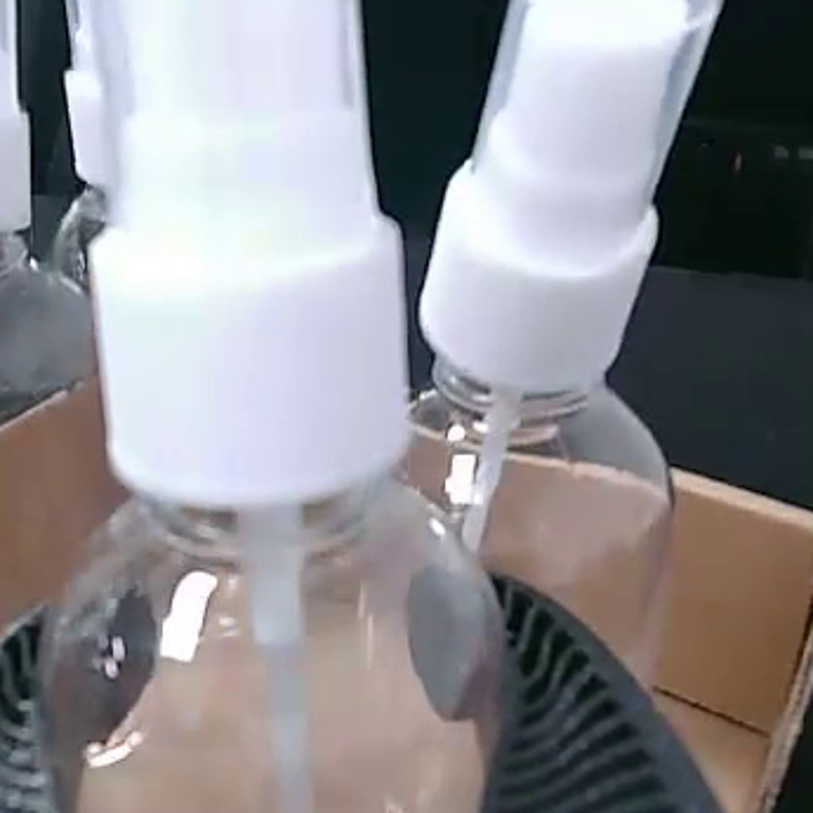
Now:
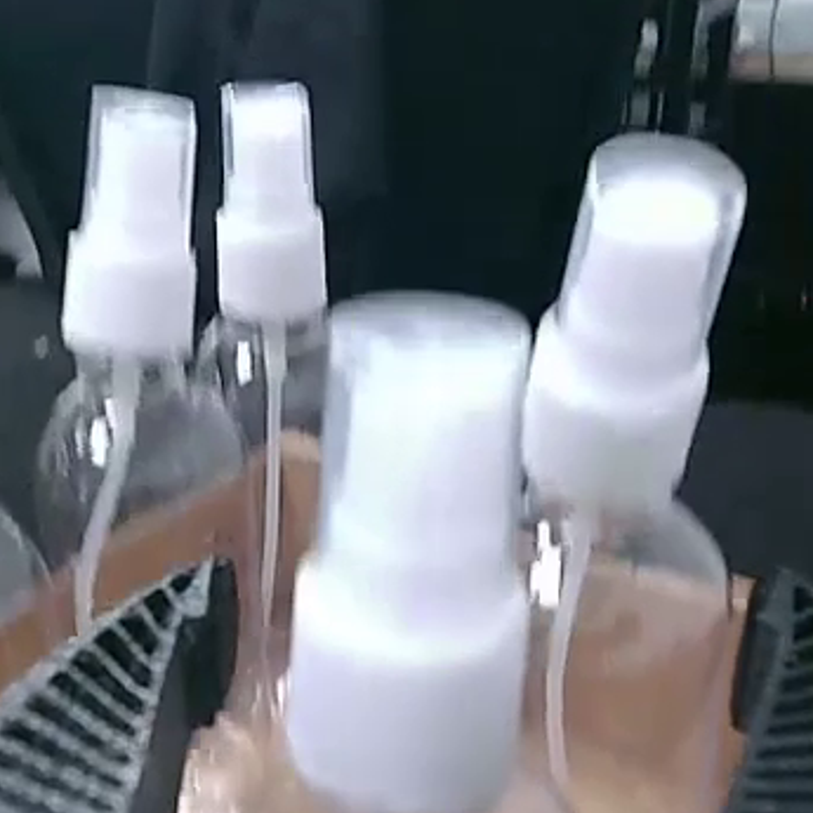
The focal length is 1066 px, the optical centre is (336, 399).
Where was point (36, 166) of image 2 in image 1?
out of view
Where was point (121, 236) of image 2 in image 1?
out of view
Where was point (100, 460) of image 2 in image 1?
out of view
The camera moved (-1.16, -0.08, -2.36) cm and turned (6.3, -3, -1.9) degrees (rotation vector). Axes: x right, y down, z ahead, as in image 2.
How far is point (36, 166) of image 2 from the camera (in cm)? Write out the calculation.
In image 1: out of view, so can't triangulate
Depth by eye ≈ 70.8 cm
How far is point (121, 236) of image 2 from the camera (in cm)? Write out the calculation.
In image 1: out of view, so can't triangulate
Depth by eye ≈ 18.2 cm
